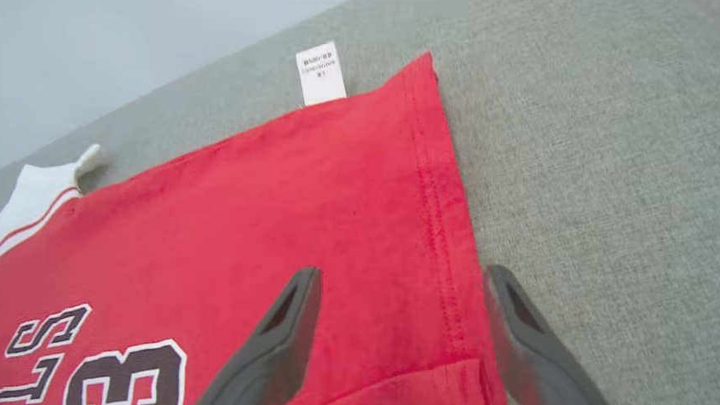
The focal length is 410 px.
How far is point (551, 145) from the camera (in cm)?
18.1
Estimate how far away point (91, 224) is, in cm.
25.6
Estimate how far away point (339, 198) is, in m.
0.200
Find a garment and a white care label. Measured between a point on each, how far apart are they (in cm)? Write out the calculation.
Garment: pixel (99, 300), depth: about 22.1 cm
White care label: pixel (317, 61), depth: about 22.9 cm
Gap in the image plane: about 18.1 cm
Depth gap = 22.9 - 22.1 = 0.8 cm
Distance = sqrt(gap in the image plane^2 + depth gap^2) = sqrt(18.1^2 + 0.8^2) = 18.1 cm
